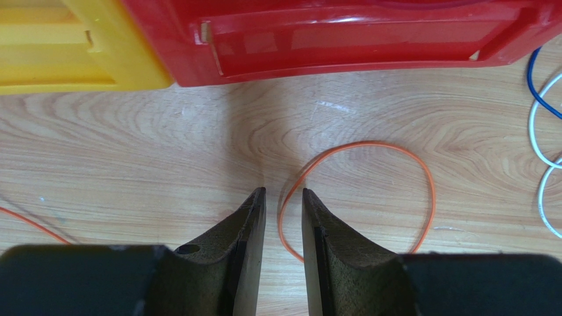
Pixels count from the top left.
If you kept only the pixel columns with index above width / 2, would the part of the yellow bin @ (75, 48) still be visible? no
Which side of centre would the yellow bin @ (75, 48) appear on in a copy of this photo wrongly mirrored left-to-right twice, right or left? left
